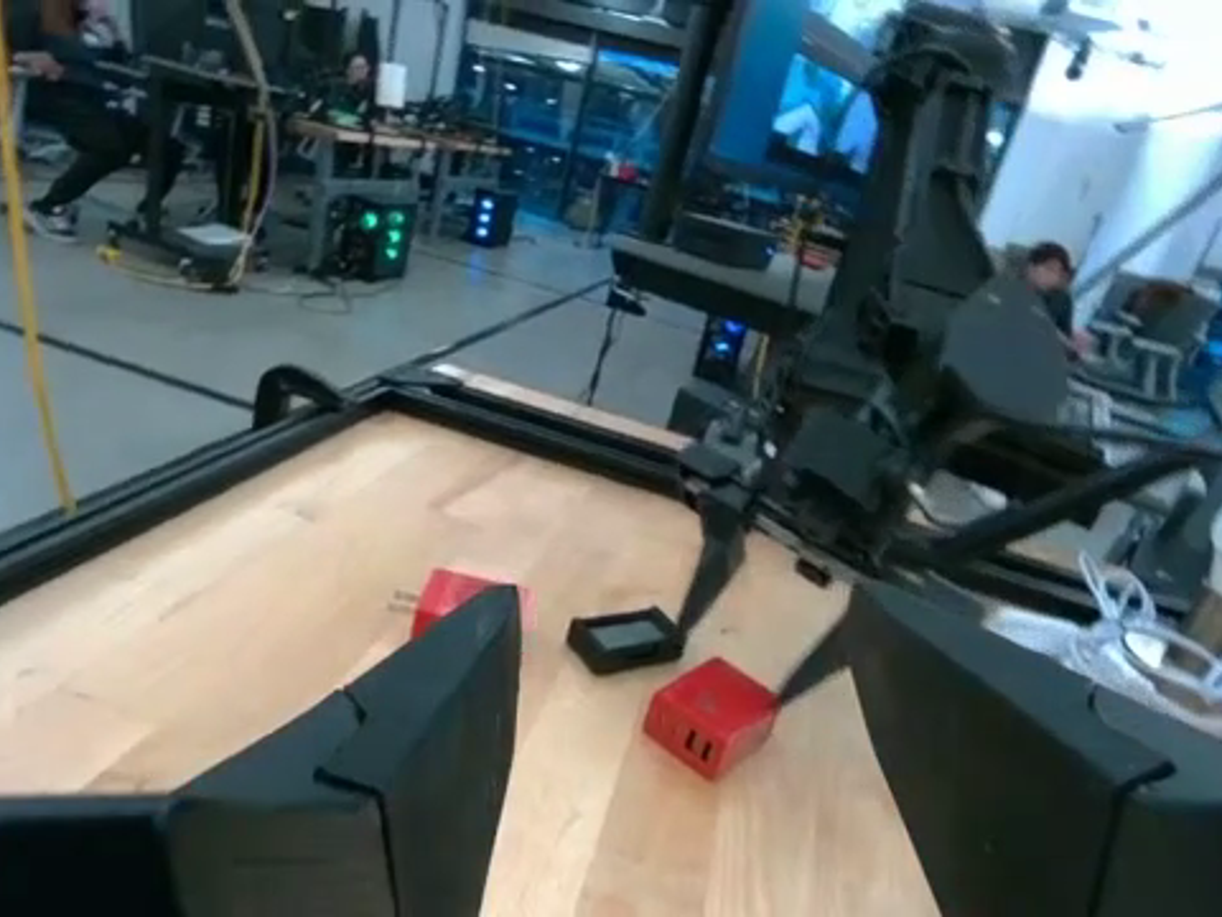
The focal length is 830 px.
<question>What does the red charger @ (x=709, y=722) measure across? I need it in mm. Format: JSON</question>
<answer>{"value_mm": 50}</answer>
